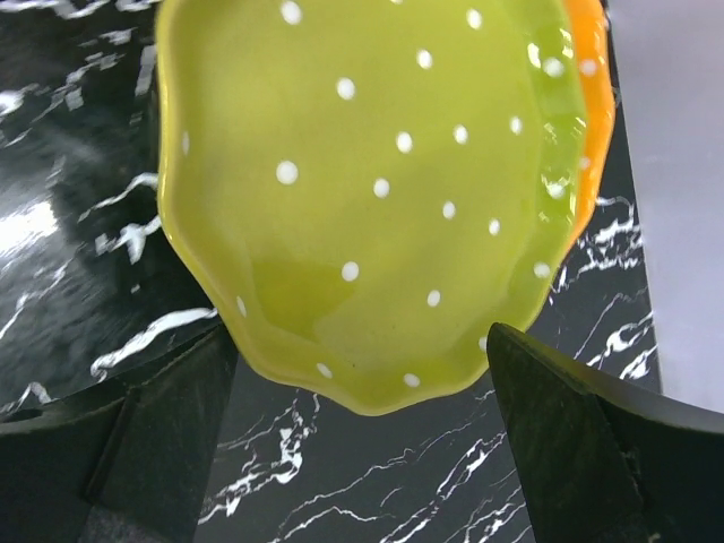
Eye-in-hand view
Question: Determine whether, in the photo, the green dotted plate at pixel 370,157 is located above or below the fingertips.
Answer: Above.

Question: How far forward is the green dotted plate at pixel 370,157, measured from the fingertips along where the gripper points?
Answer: 6.7 centimeters.

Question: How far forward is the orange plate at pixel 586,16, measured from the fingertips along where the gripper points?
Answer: 13.6 centimeters.

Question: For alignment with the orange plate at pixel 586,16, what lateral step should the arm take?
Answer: Right 10.2 centimeters.

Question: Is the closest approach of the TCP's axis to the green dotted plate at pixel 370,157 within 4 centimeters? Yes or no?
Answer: Yes.

